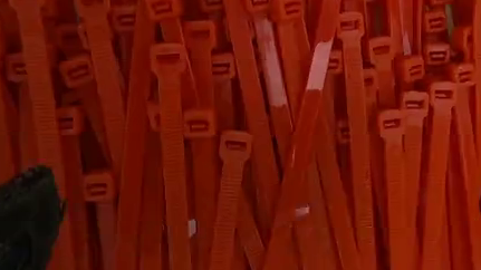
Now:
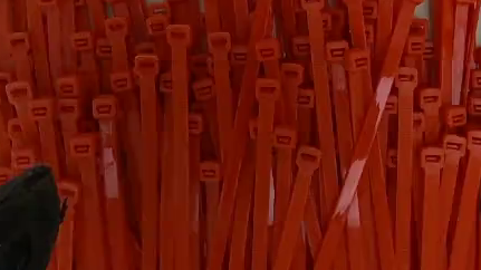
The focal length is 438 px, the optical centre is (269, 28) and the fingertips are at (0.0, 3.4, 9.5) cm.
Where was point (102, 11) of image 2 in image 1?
out of view
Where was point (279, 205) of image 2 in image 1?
[202, 215]
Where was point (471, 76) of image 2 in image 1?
[422, 19]
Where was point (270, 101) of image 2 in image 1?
[173, 74]
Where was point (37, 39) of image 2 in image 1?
out of view
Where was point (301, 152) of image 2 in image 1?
[225, 139]
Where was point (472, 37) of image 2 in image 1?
out of view
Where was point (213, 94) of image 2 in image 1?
[91, 75]
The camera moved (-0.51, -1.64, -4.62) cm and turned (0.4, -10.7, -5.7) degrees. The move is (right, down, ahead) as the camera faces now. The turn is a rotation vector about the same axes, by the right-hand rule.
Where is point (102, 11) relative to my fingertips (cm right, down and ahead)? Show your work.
In image 1: out of view, so can't triangulate
Depth ≈ 18.7 cm
Right of the camera = (x - centre x) * depth / focal length = (102 - 269) * 18.7 / 438 = -7.1 cm
Down from the camera = (y - centre y) * depth / focal length = (11 - 28) * 18.7 / 438 = -0.7 cm
Offset = (right, down, depth) - fingertips = (-7.1, -0.7, 18.7) - (0.0, 3.4, 9.5) = (-7.1, -4.1, 9.2) cm
If I closed now, would that point be between the fingertips? no
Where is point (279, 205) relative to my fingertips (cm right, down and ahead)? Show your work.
In image 1: (202, 215)
Lens distortion: small
Without the rotation = (202, 215) rotated by (-0.4, 10.7, 5.7) degrees = (266, 212)
Parallax in x = 266 - 279 = -13 px
Pixels from centre = 266 - 269 = -3 px
Depth = (focal length * move right - pixels from centre * move ahead) / parallax = (438 * (-0.51) - (-3) * (-4.62)) / (-13) = (-223.38 - 13.86) / (-13) = -237.24 / (-13) = 18.2 cm
Right of the camera = (x - centre x) * depth / focal length = (279 - 269) * 18.2 / 438 = 0.4 cm
Down from the camera = (y - centre y) * depth / focal length = (205 - 28) * 18.2 / 438 = 7.4 cm
Offset = (right, down, depth) - fingertips = (0.4, 7.4, 18.2) - (0.0, 3.4, 9.5) = (0.4, 4.0, 8.7) cm
If I closed now, would that point be between the fingertips? no
